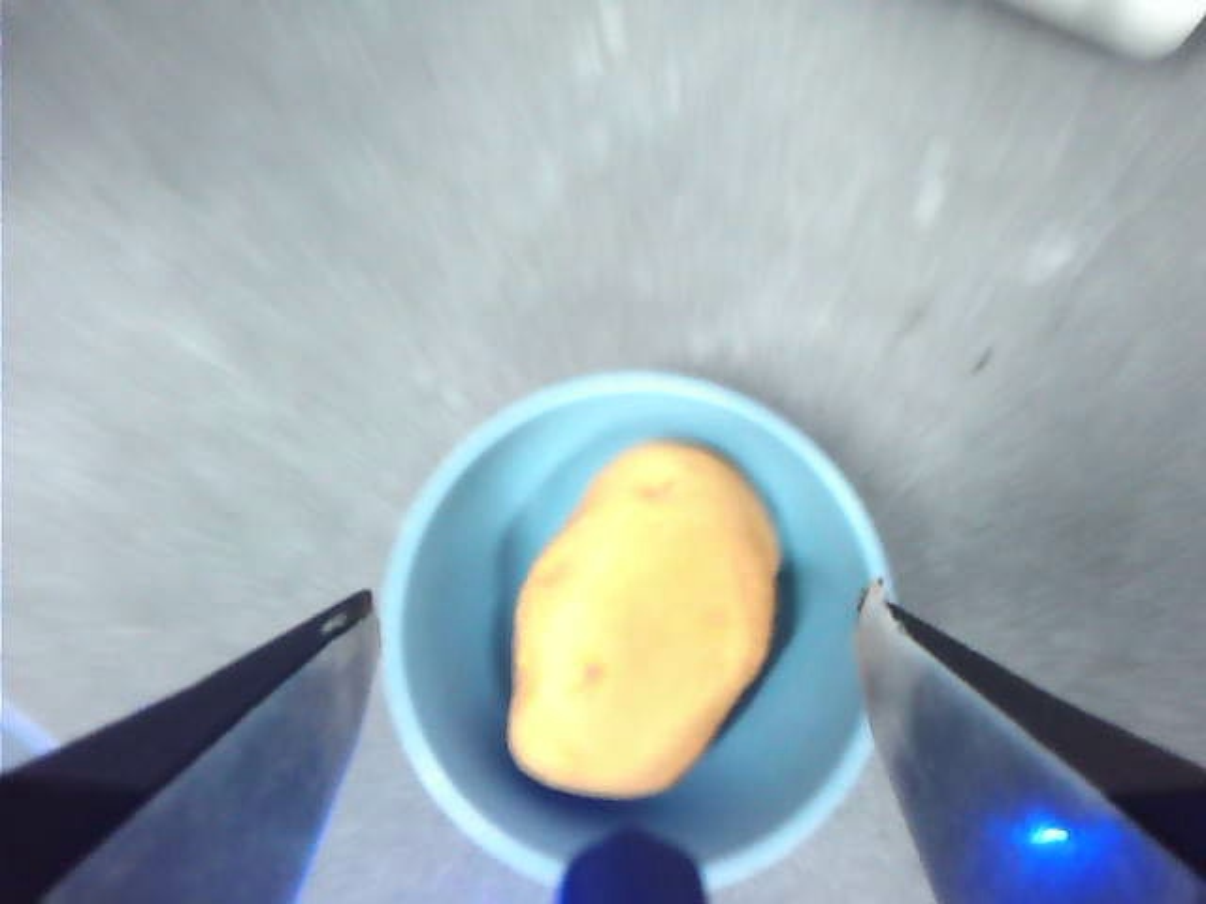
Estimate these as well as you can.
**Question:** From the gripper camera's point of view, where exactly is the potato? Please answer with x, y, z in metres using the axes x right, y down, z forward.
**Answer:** (0.007, 0.037, 0.203)

